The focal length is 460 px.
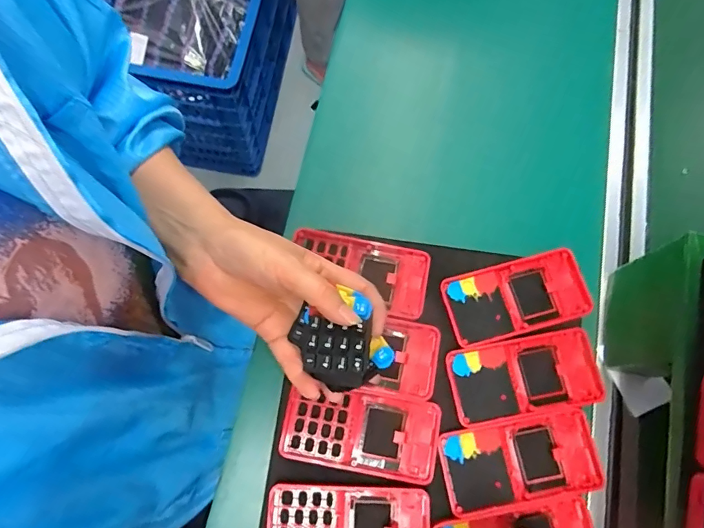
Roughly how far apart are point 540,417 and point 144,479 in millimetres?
312

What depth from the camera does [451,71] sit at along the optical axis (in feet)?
3.81

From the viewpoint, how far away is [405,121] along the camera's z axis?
134.7cm

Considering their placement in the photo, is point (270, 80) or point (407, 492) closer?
point (407, 492)

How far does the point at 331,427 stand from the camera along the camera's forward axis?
1.216 ft

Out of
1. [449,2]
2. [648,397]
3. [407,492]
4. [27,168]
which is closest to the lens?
[27,168]

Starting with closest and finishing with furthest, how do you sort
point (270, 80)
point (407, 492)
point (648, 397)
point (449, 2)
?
point (407, 492) < point (648, 397) < point (449, 2) < point (270, 80)

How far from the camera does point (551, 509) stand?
357 millimetres

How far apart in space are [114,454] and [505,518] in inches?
11.35

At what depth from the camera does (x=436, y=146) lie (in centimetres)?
134.7

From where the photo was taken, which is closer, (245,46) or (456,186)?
(245,46)

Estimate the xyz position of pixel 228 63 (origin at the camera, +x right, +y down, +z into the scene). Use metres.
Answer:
(-0.287, -0.465, 1.056)

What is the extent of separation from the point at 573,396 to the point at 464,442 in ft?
0.33

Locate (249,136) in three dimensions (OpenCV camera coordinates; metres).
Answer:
(-0.253, -0.315, 1.123)

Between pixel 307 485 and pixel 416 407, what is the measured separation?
106mm

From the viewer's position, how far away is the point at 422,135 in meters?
1.35

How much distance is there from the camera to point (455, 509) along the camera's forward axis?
0.35 metres

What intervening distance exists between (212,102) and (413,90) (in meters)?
0.57

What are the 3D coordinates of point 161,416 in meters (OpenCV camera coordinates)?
(-0.139, 0.112, 0.333)

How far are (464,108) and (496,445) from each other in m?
1.04

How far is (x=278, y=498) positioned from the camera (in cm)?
35.5

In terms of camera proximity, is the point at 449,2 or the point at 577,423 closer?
the point at 577,423

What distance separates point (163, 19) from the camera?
1017 millimetres
